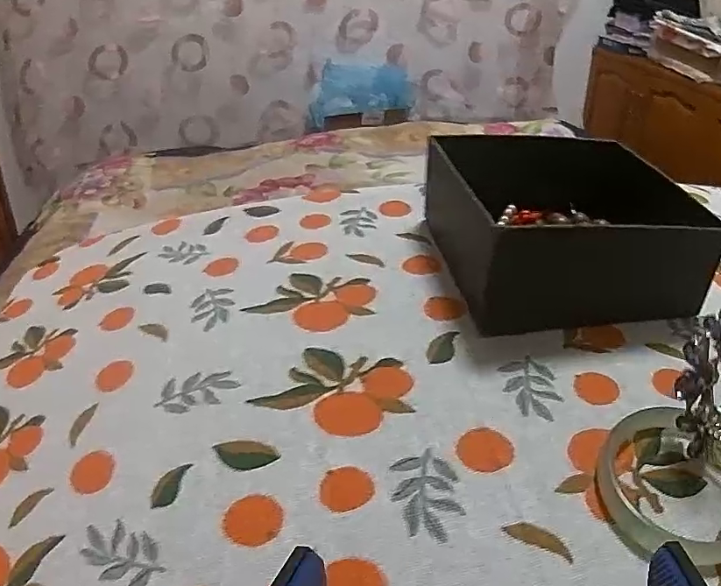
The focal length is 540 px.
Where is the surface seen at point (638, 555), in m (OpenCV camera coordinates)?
(0.089, 0.085, 0.144)

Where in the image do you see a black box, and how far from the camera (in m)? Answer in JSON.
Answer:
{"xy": [578, 248], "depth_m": 0.219}

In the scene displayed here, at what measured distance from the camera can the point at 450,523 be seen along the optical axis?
16.3 cm

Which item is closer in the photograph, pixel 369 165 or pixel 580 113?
pixel 369 165

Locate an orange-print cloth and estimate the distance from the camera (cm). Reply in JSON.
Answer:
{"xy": [315, 432], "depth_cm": 20.1}

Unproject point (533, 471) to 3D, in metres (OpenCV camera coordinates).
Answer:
(0.061, 0.063, 0.177)

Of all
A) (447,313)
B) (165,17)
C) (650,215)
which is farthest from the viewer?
(165,17)

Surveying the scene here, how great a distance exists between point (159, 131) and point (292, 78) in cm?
54.4

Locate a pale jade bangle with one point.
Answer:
[683, 489]

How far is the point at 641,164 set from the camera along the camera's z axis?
296mm

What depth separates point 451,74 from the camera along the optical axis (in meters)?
2.04

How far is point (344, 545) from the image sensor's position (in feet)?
0.52

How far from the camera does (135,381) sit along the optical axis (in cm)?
23.5

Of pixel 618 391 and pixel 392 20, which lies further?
pixel 392 20

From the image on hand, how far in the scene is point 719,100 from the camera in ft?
4.58

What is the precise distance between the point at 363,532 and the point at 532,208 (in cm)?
24.6

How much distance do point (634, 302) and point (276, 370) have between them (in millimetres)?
173

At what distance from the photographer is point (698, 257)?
227 mm

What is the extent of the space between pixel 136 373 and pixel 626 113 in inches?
85.42

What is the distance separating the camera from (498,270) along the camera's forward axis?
8.71 inches
